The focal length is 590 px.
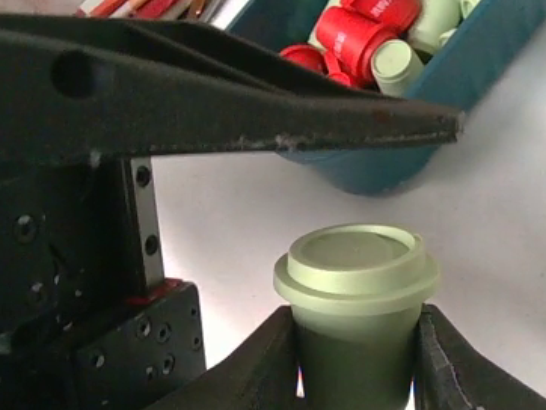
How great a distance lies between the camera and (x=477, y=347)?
0.894ft

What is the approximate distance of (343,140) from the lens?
0.412 ft

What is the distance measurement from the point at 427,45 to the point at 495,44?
4.9 centimetres

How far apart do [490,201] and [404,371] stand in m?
0.201

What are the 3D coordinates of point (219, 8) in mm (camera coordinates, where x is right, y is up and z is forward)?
(-45, 174, 552)

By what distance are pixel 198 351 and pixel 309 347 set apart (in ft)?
0.171

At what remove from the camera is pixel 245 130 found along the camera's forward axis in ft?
0.377

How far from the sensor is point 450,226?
313 mm

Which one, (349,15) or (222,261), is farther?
(222,261)

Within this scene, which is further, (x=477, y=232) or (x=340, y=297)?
(x=477, y=232)

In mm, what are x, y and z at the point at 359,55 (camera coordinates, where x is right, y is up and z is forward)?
(50, 85, 341)

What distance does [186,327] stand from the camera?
167 millimetres

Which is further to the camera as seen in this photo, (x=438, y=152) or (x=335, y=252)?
(x=438, y=152)

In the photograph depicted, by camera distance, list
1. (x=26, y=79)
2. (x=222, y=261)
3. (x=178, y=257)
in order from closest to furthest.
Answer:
(x=26, y=79) → (x=222, y=261) → (x=178, y=257)

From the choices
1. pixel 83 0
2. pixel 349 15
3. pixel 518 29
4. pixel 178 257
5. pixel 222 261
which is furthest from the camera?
pixel 83 0

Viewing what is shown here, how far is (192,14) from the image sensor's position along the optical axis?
22.00 inches

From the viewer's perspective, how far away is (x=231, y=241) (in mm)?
403

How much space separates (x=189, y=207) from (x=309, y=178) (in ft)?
0.336

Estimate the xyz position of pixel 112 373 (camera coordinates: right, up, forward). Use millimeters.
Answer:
(-36, -39, 139)

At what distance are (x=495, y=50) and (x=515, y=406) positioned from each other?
279 mm

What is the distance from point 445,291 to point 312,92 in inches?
7.47

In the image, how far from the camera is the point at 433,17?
353 mm

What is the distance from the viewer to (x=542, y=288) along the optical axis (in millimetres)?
267
